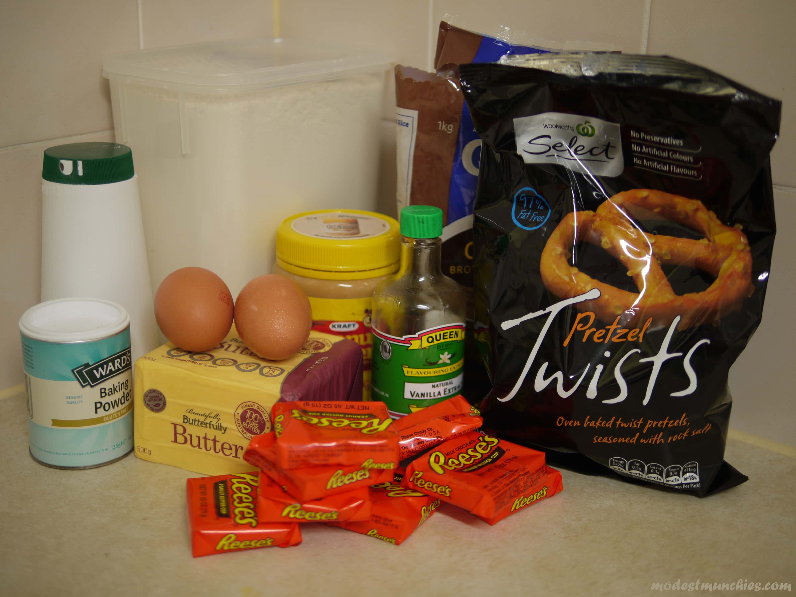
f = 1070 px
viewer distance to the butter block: 0.606 m
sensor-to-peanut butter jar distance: 0.670 m
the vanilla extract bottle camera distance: 0.657 m
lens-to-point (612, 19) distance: 0.678 m
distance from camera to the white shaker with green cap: 0.652 m
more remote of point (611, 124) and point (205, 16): point (205, 16)
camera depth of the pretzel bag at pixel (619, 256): 0.610 m
